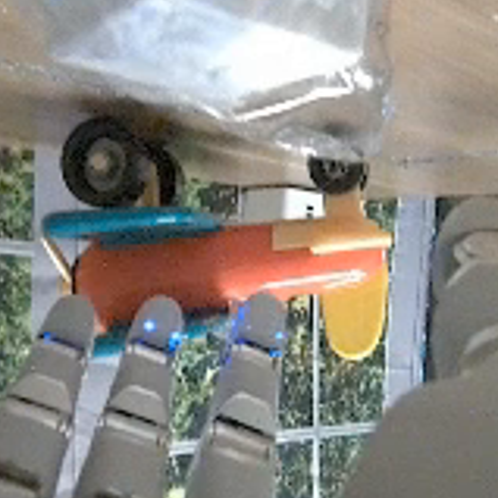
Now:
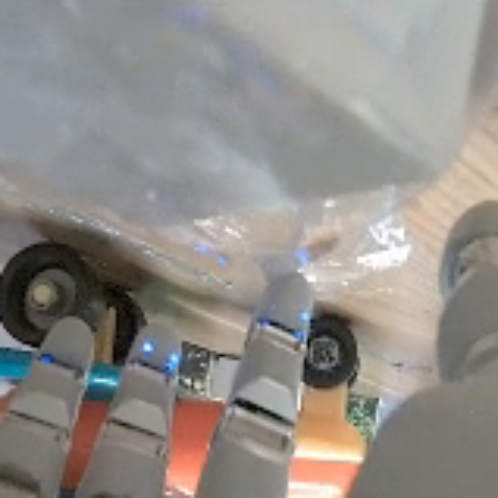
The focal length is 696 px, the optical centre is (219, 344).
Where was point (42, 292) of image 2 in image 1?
[98, 160]
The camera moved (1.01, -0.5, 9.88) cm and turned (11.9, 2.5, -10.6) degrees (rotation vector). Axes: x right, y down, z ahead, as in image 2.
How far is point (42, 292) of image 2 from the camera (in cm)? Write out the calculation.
Same point in image 1: (98, 160)
Lens distortion: small, but non-square pixels can throw off triangulation
Estimated depth ~ 41.4 cm
